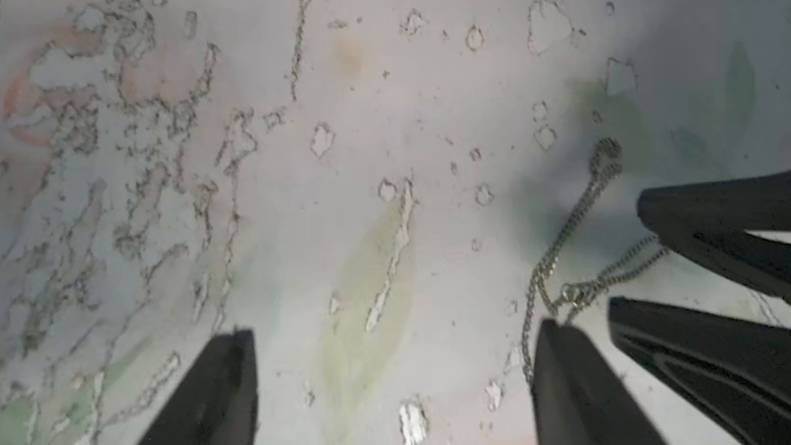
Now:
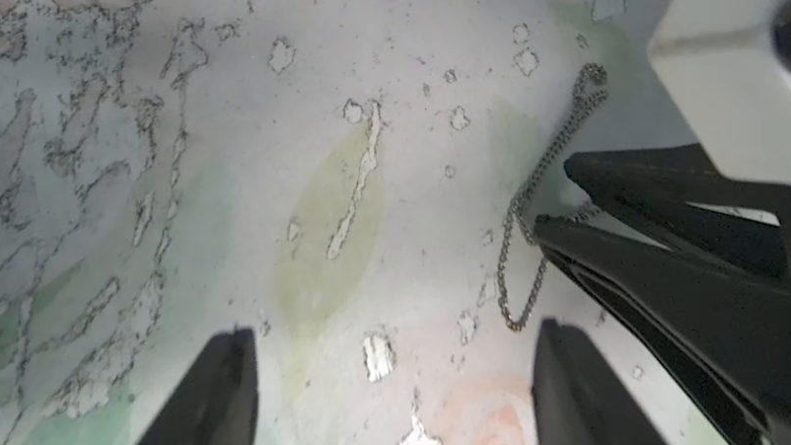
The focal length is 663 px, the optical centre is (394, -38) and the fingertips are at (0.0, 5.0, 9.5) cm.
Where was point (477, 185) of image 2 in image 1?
[502, 257]
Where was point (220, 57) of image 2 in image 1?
[267, 144]
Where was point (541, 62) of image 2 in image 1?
[559, 138]
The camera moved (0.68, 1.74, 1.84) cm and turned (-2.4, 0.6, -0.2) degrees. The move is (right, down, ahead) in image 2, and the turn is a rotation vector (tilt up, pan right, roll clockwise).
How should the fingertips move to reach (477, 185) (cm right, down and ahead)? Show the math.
Same point in image 1: (502, 257)
Lens distortion: small, but non-square pixels can throw off triangulation
Estimated depth ≈ 19.6 cm
Right of the camera ≈ 2.5 cm
Down from the camera ≈ 6.1 cm
From the fingertips = (right, down, depth) − fingertips = (2.5, 6.1, 19.6) − (0.0, 5.0, 9.5) = (2.5, 1.1, 10.1) cm
Between the fingers? no
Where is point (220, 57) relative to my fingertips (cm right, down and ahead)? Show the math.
Same point in image 1: (267, 144)
Lens distortion: small, but non-square pixels can throw off triangulation
Estimated depth ≈ 17.3 cm
Right of the camera ≈ -4.5 cm
Down from the camera ≈ 2.3 cm
From the fingertips = (right, down, depth) − fingertips = (-4.5, 2.3, 17.3) − (0.0, 5.0, 9.5) = (-4.5, -2.7, 7.8) cm
Between the fingers? no
